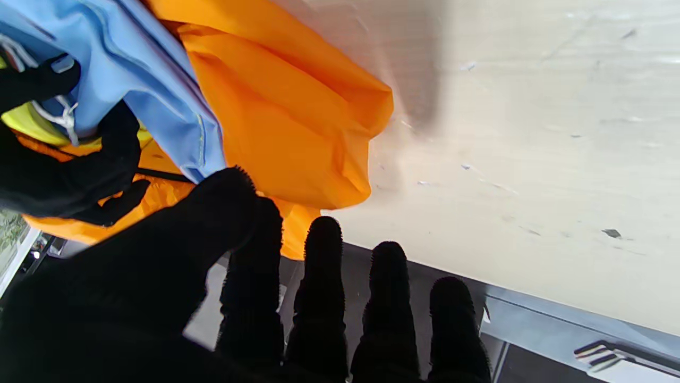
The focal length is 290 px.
the surface at column 464, row 108 / the surface at column 477, row 139 distance:
1 inch.
the surface at column 313, row 28 / the surface at column 485, row 323 distance:
19 inches.
the surface at column 308, row 29 / the surface at column 540, row 133 distance:
5 inches.
the surface at column 485, row 323 camera depth:
18 inches.
the surface at column 540, row 133 depth (from camera):
6 inches.
the surface at column 464, row 108 camera depth:
6 inches.
